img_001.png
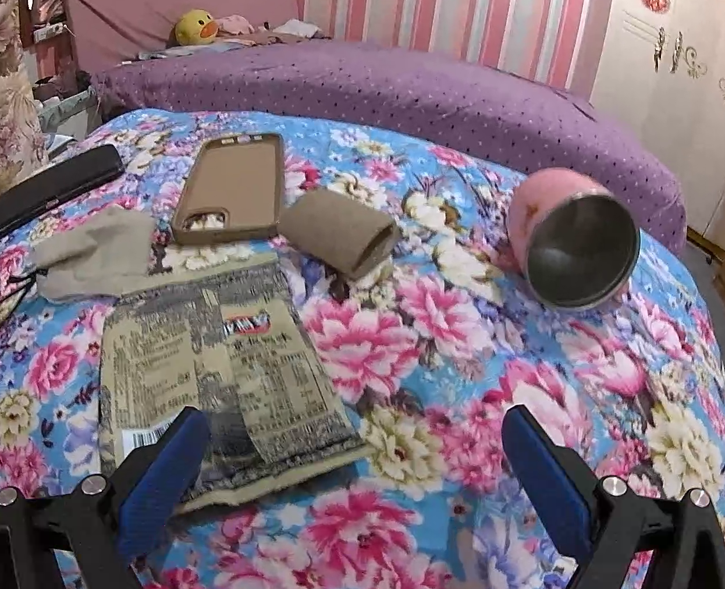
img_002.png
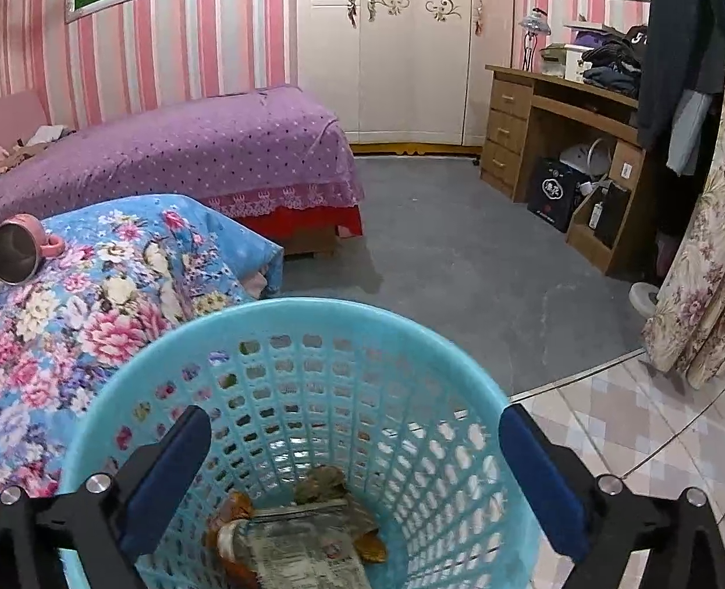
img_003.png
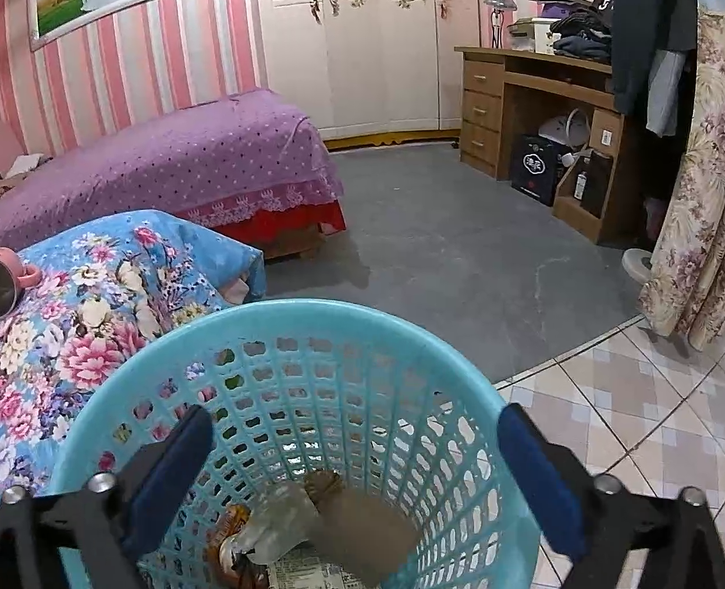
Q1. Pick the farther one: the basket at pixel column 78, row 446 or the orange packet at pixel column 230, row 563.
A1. orange packet

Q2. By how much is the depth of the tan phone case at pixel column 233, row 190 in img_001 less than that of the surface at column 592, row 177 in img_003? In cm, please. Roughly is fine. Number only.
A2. 97

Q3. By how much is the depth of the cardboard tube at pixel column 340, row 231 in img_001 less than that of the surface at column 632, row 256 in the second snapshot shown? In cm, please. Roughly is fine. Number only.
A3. 103

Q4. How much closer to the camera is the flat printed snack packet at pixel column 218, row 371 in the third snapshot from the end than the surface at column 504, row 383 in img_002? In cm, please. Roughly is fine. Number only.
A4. 71

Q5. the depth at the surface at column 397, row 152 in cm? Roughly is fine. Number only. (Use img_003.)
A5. 227

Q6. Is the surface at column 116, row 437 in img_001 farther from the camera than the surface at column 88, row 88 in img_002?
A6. no

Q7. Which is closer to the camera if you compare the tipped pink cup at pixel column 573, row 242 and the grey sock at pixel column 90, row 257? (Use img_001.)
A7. grey sock

